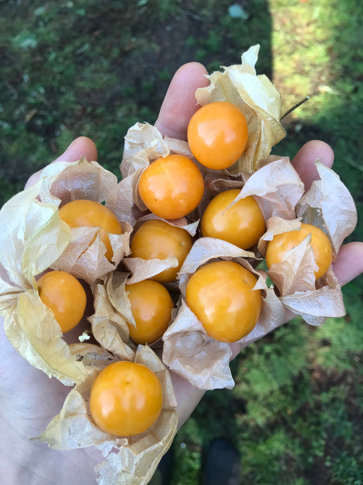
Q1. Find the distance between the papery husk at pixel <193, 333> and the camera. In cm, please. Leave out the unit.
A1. 20.7

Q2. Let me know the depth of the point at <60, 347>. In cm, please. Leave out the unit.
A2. 18.6

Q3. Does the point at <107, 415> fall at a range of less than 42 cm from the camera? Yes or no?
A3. yes

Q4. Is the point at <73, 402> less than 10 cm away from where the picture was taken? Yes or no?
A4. no

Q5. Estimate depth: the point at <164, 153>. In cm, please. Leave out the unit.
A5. 21.1

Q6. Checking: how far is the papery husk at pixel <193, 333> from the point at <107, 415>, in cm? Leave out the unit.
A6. 3.9

